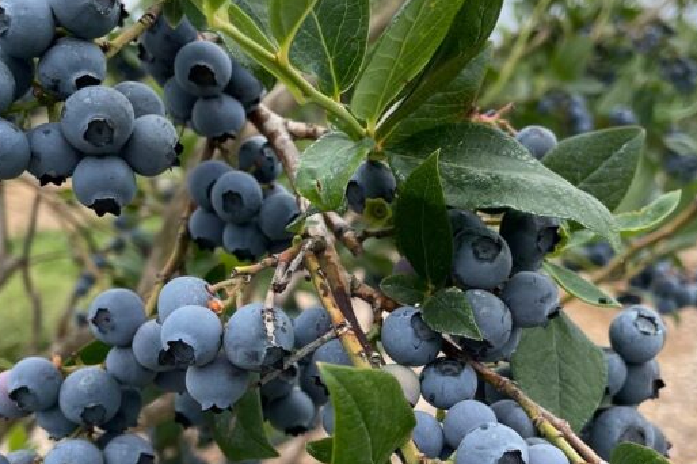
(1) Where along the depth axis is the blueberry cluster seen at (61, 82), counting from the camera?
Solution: Close to 0.291 metres.
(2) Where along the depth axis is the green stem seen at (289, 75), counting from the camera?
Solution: Close to 0.282 metres.
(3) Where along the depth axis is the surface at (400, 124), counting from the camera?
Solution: Close to 0.303 metres.
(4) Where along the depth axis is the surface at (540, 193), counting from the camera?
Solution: Close to 0.285 metres.
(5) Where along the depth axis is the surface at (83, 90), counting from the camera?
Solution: Close to 0.289 metres.
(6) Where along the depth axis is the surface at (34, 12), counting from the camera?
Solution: Close to 0.290 metres.
